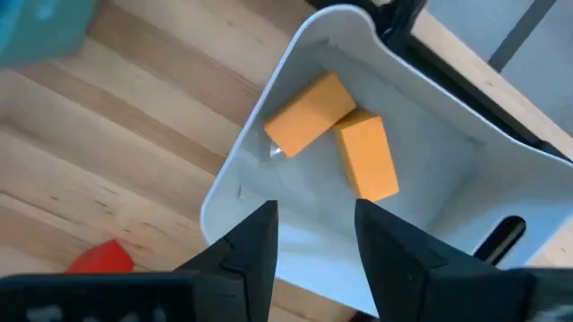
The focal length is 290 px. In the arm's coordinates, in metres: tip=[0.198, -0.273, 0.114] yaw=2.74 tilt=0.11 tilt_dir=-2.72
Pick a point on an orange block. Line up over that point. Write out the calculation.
Orange block: at (320, 105)
Spot straight below the gripper: (294, 148)
Error right in the image ≈ 0.018 m
Error up in the image ≈ 0.029 m
Image right, in the arm's axes = (cos(yaw), sin(yaw)) = (cos(2.74), sin(2.74)) = (-0.920, 0.391)
Image up, in the arm's axes = (-sin(yaw), cos(yaw)) = (-0.391, -0.920)
Move = error right * image right + error up * image up = 0.018 * (-0.920, 0.391) + 0.029 * (-0.391, -0.920) = (-0.028, -0.020) m
Goal = tip + move = (0.198, -0.273) + (-0.028, -0.020) = (0.170, -0.293) m
Distance to move = sqrt((-0.028)^2 + (-0.020)^2) = 0.034 m
Lined up to begin with (within 0.02 m)? 0.034 >= 0.02, so no
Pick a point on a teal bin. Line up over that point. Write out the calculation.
Teal bin: at (42, 23)
Spot straight below the gripper: (294, 148)
Error right in the image ≈ -0.123 m
Error up in the image ≈ 0.073 m
Image right, in the arm's axes = (cos(yaw), sin(yaw)) = (cos(2.74), sin(2.74)) = (-0.920, 0.391)
Image up, in the arm's axes = (-sin(yaw), cos(yaw)) = (-0.391, -0.920)
Move = error right * image right + error up * image up = -0.123 * (-0.920, 0.391) + 0.073 * (-0.391, -0.920) = (0.085, -0.115) m
Goal = tip + move = (0.198, -0.273) + (0.085, -0.115) = (0.283, -0.388) m
Distance to move = sqrt(0.085^2 + (-0.115)^2) = 0.143 m
Lined up to begin with (within 0.02 m)? 0.143 >= 0.02, so no
